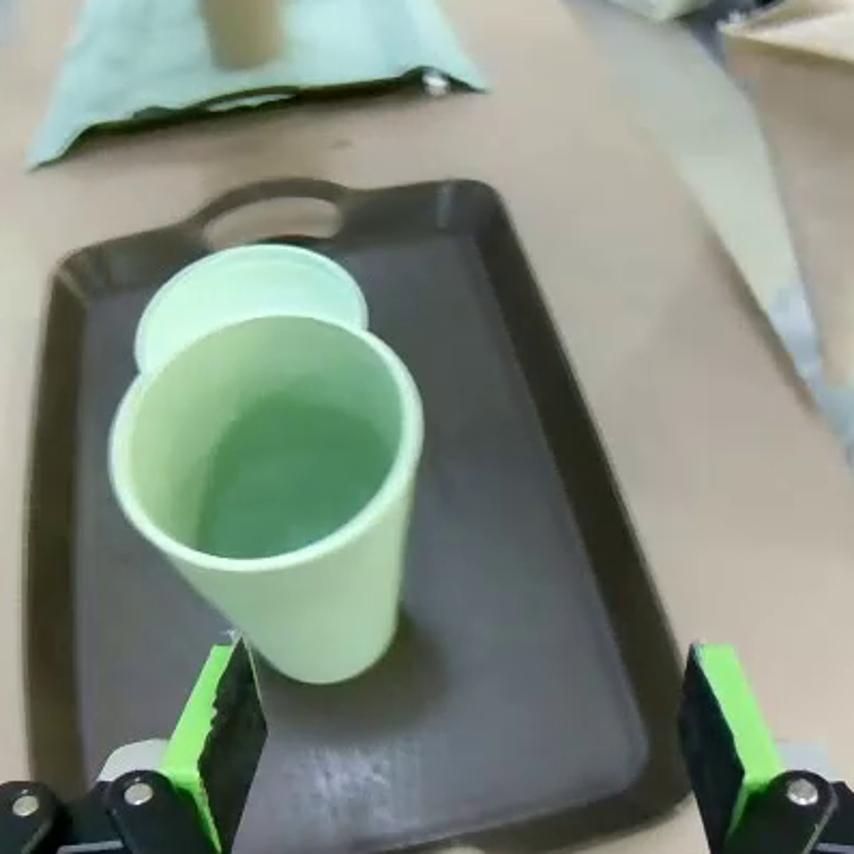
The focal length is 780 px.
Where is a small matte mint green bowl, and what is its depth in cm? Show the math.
Pixel: (267, 280)
Opposite edges: (141, 320), (353, 277)
Size in the image = √((353 − 141)² + (320 − 277)²) = 216 px
Actual size ≈ 11.0 cm
Depth = focal length × actual size ÷ size in the image = 780 × 11.0 ÷ 216 = 39.7 cm
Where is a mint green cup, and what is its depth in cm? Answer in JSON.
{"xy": [262, 458], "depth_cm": 28.9}
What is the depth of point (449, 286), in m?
0.46
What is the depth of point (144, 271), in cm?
45.5
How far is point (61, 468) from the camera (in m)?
0.37
